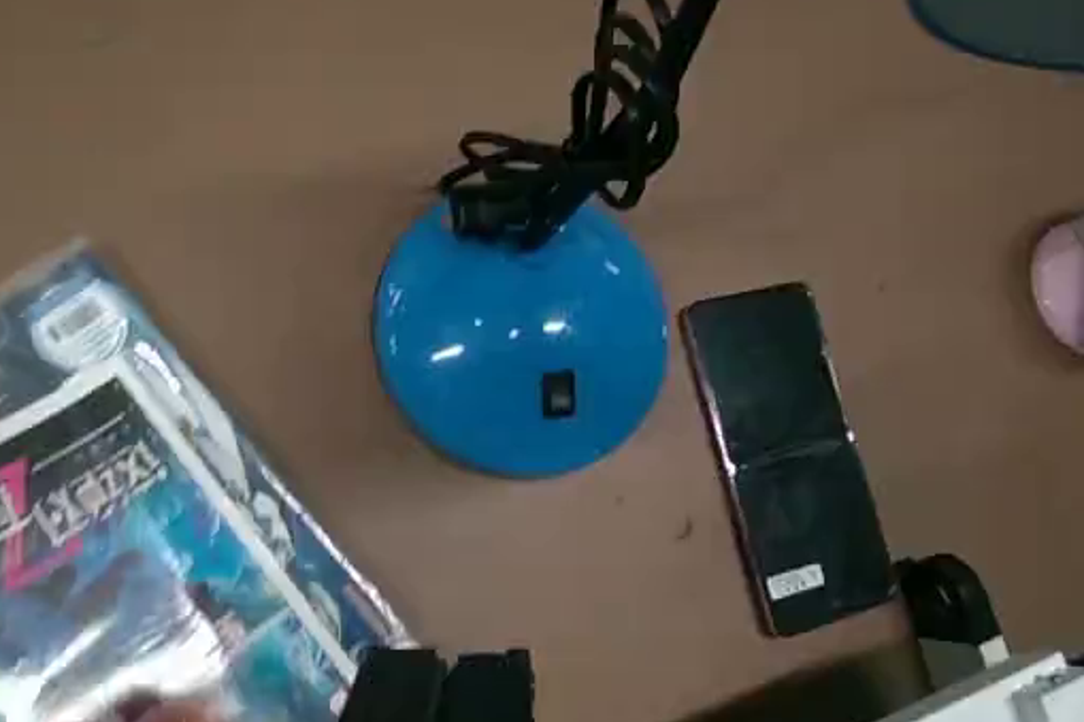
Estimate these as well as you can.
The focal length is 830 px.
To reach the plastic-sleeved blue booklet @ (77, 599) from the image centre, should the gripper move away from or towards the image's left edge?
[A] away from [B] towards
B

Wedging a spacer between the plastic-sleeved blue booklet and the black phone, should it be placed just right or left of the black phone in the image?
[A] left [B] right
A

